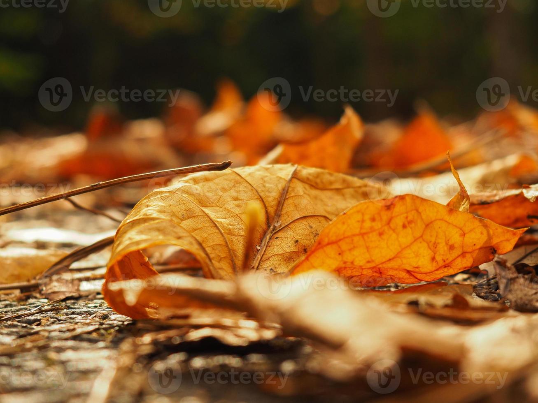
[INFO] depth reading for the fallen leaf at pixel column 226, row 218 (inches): 7
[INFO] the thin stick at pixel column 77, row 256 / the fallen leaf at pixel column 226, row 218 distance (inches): 2
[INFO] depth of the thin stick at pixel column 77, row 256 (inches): 8
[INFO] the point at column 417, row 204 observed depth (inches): 7
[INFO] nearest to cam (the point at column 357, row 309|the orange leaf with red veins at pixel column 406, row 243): point at column 357, row 309
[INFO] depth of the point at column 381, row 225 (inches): 7
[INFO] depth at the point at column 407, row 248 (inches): 7
